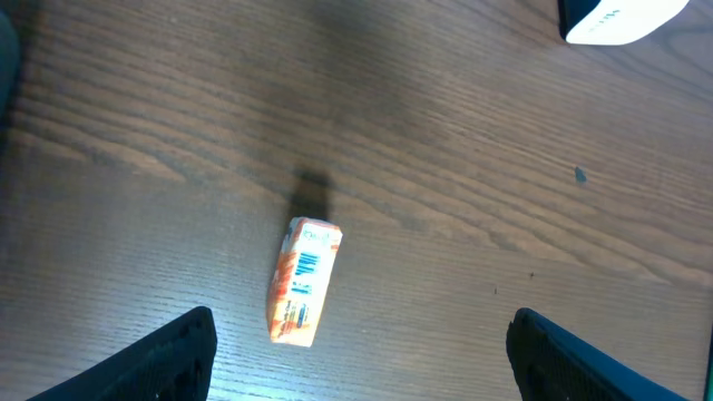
Could you estimate how far the small orange box at pixel (313, 238) is from the fingertips of the gripper?
Options: 3 inches | 10 inches | 1 inch | 5 inches
=> 5 inches
